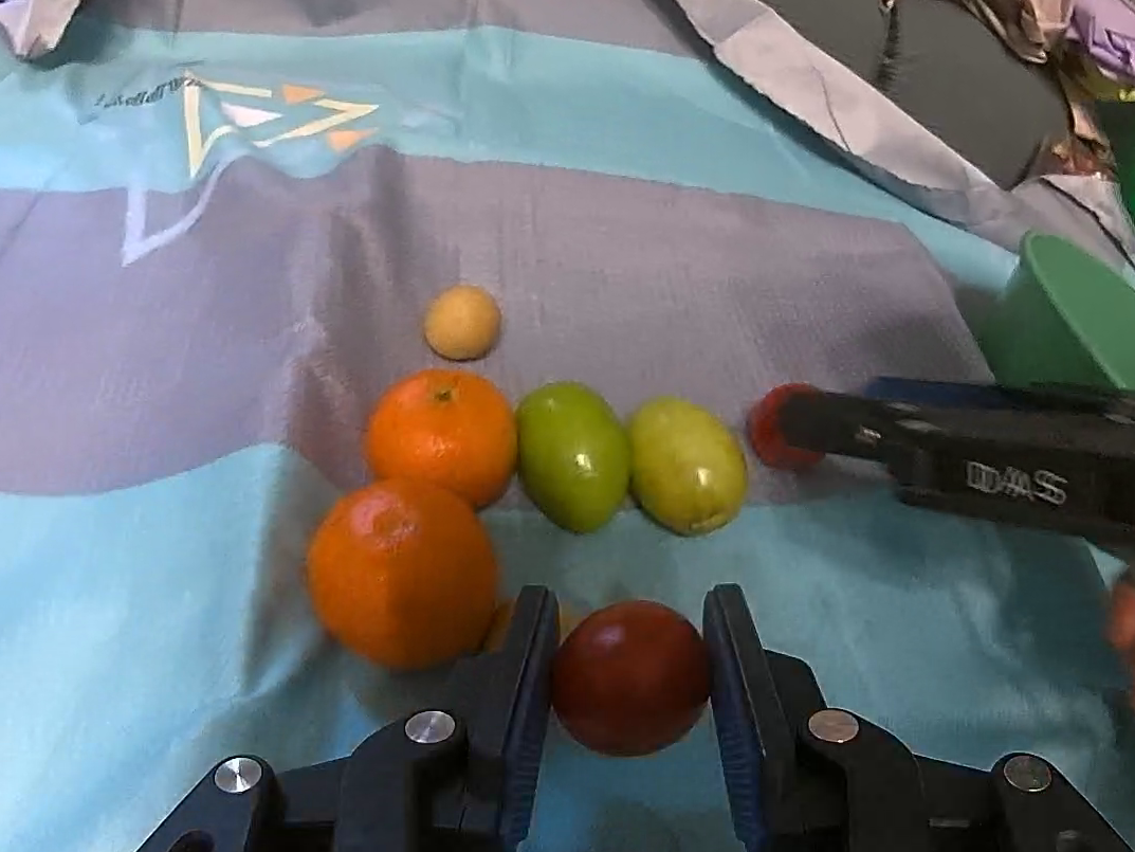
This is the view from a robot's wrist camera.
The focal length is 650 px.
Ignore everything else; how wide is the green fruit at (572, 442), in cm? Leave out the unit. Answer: 3.2
